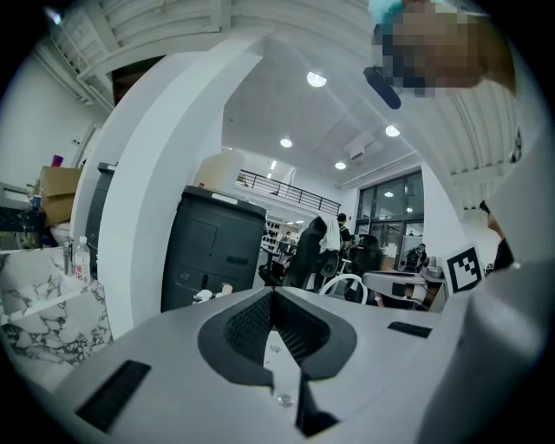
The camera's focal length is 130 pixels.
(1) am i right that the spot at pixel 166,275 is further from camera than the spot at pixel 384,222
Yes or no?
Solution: no
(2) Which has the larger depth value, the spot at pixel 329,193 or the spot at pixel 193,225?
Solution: the spot at pixel 329,193
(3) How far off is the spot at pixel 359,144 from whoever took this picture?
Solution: about 13.9 feet
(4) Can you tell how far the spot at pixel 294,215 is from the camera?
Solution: about 21.8 feet
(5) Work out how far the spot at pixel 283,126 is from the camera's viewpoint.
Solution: about 14.8 feet
